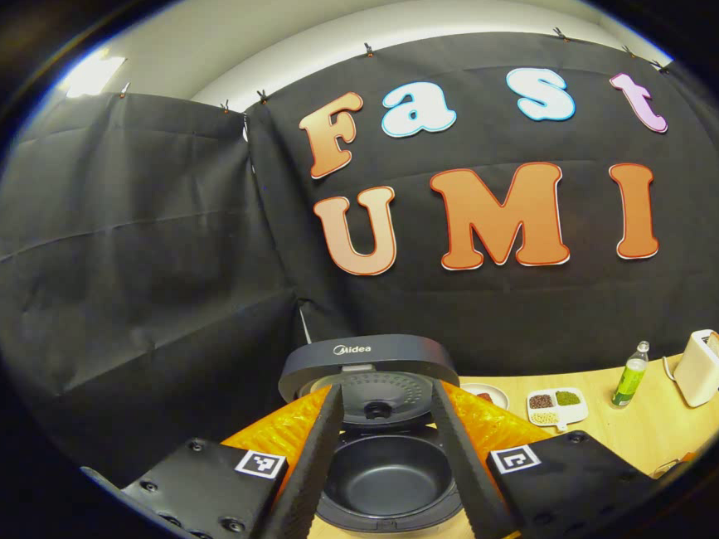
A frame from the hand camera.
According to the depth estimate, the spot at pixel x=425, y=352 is 25.0 centimetres from the camera.
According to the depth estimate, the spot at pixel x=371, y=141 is 77.8 centimetres from the camera.
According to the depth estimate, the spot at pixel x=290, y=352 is 104.1 centimetres from the camera.
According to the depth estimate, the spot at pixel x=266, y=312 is 96.7 centimetres from the camera.
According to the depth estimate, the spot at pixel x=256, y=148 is 107.9 centimetres from the camera.
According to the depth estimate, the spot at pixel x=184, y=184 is 75.7 centimetres from the camera.
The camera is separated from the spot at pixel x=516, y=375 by 67.2 centimetres.
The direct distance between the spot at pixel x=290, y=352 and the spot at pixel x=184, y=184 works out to 85.9 centimetres.
